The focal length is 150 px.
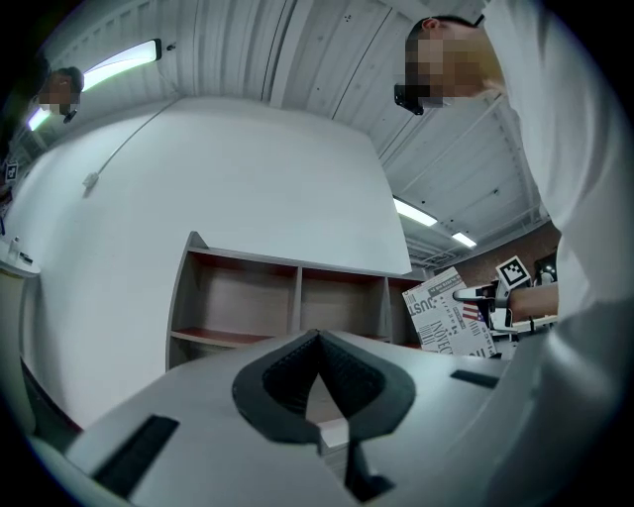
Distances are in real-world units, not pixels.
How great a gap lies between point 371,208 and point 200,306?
927 mm

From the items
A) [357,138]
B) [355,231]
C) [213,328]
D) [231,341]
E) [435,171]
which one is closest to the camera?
[231,341]

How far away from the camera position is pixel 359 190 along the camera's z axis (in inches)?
33.62

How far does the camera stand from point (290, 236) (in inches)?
23.14

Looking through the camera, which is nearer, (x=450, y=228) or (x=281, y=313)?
(x=281, y=313)

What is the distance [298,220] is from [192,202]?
458 millimetres

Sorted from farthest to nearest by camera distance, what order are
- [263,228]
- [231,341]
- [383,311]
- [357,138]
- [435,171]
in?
[435,171] → [357,138] → [263,228] → [383,311] → [231,341]

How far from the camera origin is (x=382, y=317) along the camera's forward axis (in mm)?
471

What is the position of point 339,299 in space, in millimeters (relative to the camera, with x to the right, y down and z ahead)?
(89, 168, 545)

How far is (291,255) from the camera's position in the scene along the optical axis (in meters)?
0.560

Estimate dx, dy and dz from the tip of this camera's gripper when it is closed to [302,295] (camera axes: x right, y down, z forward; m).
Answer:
(-0.053, 0.088, 0.397)

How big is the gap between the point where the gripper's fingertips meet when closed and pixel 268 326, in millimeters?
400

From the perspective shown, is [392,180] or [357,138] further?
[392,180]

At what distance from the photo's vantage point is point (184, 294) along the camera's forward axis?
1.015 ft

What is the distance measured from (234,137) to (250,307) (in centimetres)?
96.9

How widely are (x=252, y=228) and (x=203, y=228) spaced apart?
0.614 feet

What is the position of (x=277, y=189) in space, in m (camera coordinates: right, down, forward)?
(-0.176, -0.305, 0.652)

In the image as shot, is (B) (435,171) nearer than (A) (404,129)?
No

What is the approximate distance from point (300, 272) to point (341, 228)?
0.376 meters

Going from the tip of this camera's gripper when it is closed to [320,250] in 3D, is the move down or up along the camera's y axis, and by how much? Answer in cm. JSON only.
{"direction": "up", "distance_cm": 7.3}

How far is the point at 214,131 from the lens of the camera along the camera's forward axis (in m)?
0.676

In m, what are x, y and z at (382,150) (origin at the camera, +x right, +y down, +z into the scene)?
(0.835, -1.308, 1.544)

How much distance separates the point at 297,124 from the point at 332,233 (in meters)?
1.031

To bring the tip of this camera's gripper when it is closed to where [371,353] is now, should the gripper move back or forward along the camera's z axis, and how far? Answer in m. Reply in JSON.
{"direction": "back", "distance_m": 0.042}

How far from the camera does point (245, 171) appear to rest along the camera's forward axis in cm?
63.3

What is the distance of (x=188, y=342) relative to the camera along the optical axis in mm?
319

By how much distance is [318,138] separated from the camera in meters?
0.970
